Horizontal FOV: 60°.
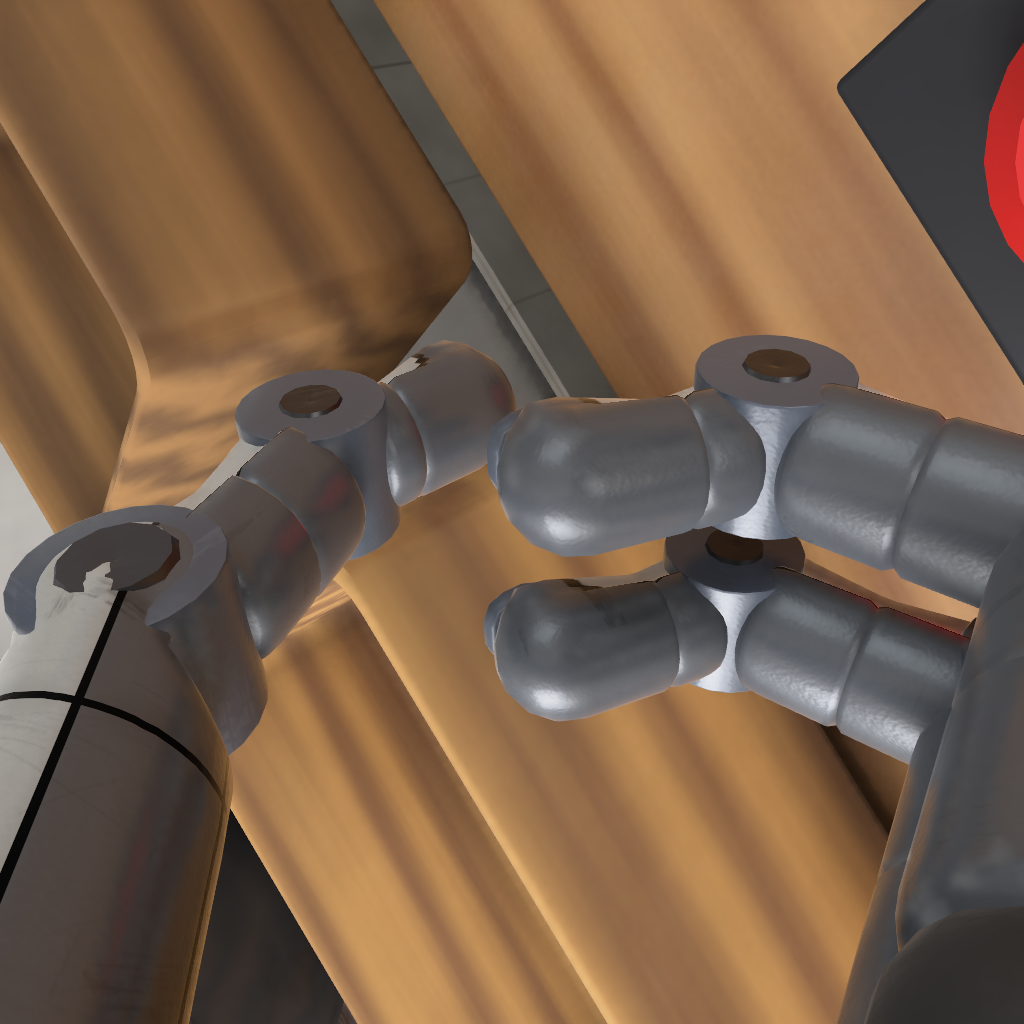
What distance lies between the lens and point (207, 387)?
0.30 metres

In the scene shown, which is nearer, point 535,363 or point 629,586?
point 629,586

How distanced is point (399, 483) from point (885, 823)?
287mm

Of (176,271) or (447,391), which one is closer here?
(447,391)

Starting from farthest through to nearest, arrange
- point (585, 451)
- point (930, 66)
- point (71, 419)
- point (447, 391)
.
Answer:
point (71, 419)
point (930, 66)
point (447, 391)
point (585, 451)

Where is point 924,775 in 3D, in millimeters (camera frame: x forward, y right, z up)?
(81, 38, -24)

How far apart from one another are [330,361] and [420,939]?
34.9 centimetres

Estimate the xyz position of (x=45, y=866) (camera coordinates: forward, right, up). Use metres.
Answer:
(0.057, -0.030, -0.023)

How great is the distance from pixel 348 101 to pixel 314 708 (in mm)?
339

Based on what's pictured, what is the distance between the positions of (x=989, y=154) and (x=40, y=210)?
535 mm

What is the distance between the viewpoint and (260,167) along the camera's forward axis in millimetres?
303

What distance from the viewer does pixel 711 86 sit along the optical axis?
0.25 m

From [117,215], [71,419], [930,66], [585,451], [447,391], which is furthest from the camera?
[71,419]

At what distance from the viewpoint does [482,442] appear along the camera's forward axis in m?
0.12

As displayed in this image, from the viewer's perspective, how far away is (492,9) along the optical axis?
0.981ft

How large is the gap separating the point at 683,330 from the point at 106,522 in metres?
0.24

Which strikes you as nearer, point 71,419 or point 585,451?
point 585,451

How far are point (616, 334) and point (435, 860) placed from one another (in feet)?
1.17

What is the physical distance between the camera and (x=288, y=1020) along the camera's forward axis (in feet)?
1.72

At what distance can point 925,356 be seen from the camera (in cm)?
24.2

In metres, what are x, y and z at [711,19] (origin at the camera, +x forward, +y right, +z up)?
(0.245, 0.056, 0.137)

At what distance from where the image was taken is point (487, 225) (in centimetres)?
139.8

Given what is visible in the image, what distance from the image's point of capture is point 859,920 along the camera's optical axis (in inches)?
11.63
